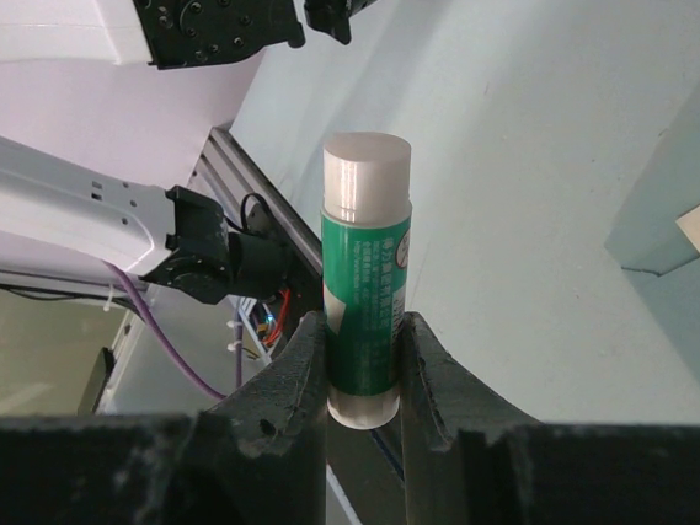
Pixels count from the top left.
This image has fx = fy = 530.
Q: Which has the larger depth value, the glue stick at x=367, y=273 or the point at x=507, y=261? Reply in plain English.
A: The more distant is the point at x=507, y=261.
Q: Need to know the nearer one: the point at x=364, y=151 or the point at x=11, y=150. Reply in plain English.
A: Pretty sure it's the point at x=364, y=151.
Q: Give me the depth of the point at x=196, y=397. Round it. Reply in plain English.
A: About 26 in.
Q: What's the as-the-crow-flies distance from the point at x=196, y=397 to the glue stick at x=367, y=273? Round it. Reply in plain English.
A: Somewhere around 24 in.
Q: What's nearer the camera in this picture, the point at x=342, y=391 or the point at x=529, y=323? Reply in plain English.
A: That's the point at x=342, y=391.
